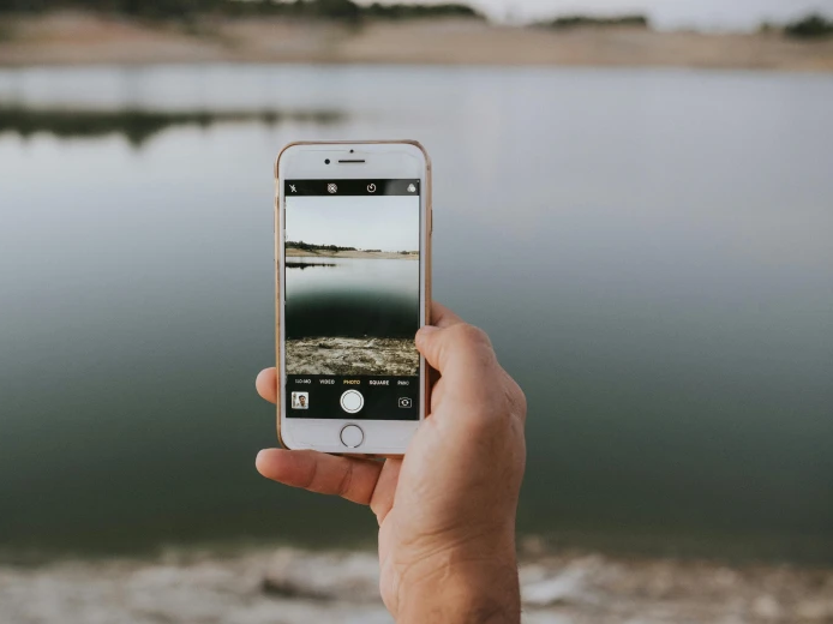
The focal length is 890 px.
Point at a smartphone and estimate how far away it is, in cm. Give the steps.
Location: (352, 293)
Endpoints: (349, 451), (354, 142)
Size in the image = √((354 - 349)² + (451 - 142)²) = 309 px
Actual size ≈ 13.8 cm
Distance from the camera = focal length × actual size / size in the image = 890 × 13.8 / 309 = 39.7 cm
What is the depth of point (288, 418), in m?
0.397
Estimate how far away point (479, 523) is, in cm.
33.6
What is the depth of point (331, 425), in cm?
39.5
